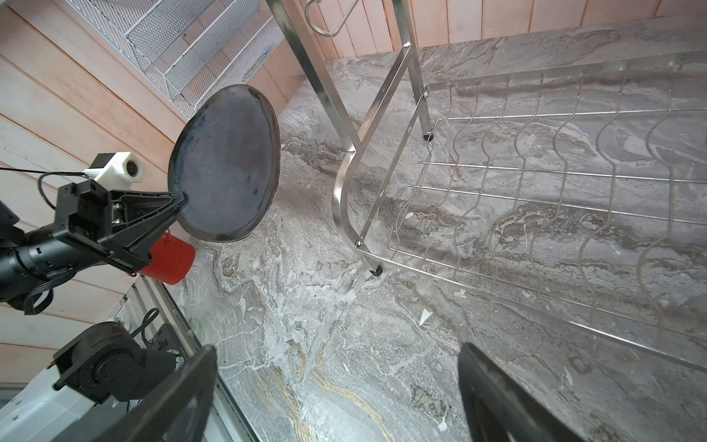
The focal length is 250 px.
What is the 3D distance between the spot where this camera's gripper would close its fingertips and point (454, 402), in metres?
0.221

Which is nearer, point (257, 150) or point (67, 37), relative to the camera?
point (257, 150)

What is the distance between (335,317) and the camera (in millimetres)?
337

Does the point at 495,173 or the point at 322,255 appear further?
the point at 322,255

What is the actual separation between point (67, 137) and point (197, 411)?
2.142 feet

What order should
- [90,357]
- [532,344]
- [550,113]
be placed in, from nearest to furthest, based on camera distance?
[532,344], [90,357], [550,113]

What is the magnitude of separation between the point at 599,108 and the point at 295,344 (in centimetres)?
48.9

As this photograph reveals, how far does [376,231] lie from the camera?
37.2cm

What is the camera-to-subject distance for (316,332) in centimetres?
34.0

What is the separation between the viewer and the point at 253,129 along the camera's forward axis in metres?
0.269

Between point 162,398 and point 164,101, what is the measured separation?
676 millimetres

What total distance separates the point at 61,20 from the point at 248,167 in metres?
0.499

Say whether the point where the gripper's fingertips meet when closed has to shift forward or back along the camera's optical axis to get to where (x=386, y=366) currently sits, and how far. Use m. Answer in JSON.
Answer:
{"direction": "forward", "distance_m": 0.187}

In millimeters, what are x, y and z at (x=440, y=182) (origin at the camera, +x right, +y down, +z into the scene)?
(154, -47, 363)

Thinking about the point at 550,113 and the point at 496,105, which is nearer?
the point at 550,113

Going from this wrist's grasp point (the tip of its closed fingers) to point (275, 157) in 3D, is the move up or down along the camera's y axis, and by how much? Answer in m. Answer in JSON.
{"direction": "up", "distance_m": 0.104}

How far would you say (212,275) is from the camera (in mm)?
494

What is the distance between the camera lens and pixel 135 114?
0.536 m

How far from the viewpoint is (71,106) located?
1.530 ft

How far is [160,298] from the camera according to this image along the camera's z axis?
53.6 centimetres

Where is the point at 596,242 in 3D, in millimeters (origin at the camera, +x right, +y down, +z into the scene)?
(264, 24, 250)

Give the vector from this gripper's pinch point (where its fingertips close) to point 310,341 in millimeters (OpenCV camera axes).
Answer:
(-34, 109, 243)

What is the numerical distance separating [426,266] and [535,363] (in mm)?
130

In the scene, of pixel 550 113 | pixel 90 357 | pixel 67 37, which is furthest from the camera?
pixel 67 37

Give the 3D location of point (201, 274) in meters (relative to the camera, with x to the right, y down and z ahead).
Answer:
(-0.277, 0.112, 0.512)

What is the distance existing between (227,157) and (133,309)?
50.8cm

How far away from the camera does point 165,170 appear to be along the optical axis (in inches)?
23.88
